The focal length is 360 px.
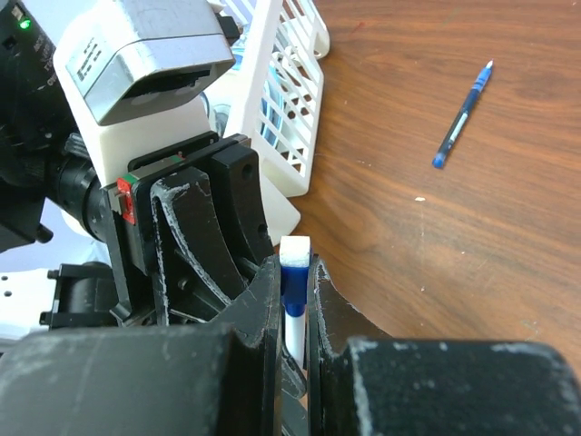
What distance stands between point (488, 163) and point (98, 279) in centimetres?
41.2

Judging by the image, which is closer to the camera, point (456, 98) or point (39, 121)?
point (39, 121)

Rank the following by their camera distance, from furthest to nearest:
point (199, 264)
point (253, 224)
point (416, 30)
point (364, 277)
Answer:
1. point (416, 30)
2. point (364, 277)
3. point (253, 224)
4. point (199, 264)

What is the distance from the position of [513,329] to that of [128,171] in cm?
28.2

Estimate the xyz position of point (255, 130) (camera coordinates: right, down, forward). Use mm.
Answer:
(-37, -82, 313)

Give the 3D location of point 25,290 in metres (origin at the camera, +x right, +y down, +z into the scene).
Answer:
(-0.266, 0.065, 0.345)

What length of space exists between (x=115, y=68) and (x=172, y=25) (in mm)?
22

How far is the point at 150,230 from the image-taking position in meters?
0.150

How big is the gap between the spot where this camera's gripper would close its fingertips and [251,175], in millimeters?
50

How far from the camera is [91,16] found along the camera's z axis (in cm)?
10.3

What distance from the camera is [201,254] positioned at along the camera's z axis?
0.499ft

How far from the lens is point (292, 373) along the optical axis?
0.565 ft

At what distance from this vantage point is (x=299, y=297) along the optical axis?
13.7 cm

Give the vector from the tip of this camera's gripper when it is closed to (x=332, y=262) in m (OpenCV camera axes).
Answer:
(0.038, 0.023, 0.227)

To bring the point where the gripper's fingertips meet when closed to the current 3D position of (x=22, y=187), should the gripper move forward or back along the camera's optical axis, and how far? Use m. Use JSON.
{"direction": "forward", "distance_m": 0.056}

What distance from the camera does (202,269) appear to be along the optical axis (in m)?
0.153

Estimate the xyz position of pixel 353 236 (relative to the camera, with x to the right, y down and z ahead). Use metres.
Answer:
(0.058, 0.014, 0.374)

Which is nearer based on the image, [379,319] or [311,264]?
[311,264]

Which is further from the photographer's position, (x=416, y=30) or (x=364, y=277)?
(x=416, y=30)

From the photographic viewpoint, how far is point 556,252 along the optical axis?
270 mm

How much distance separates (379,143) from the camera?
397 millimetres

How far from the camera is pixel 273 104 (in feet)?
1.118

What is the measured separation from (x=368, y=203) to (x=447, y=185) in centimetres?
8.0

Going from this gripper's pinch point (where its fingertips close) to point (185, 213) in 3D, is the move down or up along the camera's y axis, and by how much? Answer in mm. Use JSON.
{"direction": "up", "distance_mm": 22}

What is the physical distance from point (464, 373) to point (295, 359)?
14.4cm

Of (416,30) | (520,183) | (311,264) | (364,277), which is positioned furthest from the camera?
(416,30)

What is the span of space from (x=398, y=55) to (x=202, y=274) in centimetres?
38.9
